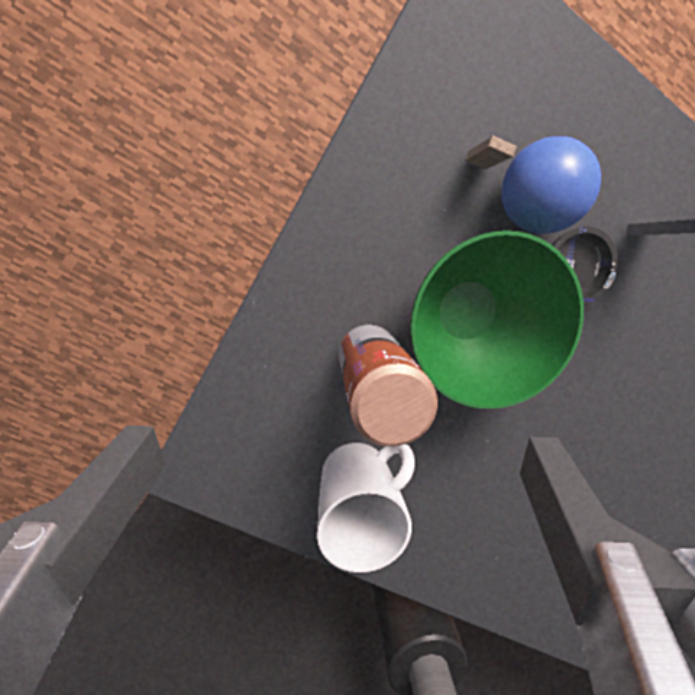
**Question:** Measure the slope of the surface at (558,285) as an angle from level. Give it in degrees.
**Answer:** about 70°

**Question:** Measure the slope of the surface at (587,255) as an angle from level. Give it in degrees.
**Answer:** about 0°

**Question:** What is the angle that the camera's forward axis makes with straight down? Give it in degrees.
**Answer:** about 14°

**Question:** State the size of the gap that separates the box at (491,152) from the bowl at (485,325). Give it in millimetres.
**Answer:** about 55 millimetres

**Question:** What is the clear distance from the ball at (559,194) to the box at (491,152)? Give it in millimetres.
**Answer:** about 7 millimetres

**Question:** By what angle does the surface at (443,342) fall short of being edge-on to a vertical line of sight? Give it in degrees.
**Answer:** about 43°

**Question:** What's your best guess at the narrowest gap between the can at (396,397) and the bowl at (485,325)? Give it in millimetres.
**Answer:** about 5 millimetres

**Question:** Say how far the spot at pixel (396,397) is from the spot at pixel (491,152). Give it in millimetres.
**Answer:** about 201 millimetres

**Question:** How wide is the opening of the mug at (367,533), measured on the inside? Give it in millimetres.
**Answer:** about 68 millimetres

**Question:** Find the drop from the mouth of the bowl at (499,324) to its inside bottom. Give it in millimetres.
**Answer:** about 66 millimetres

